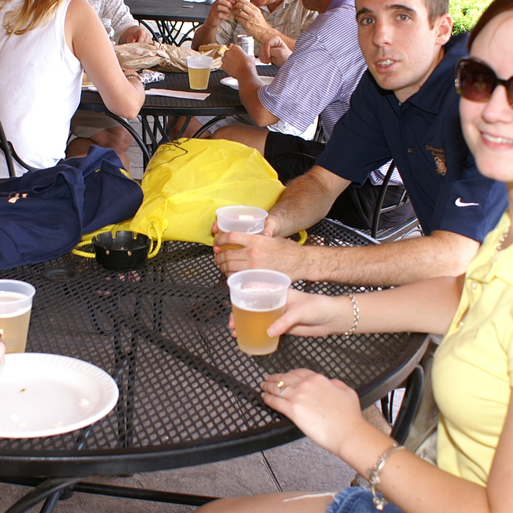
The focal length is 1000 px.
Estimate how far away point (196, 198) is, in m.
1.852
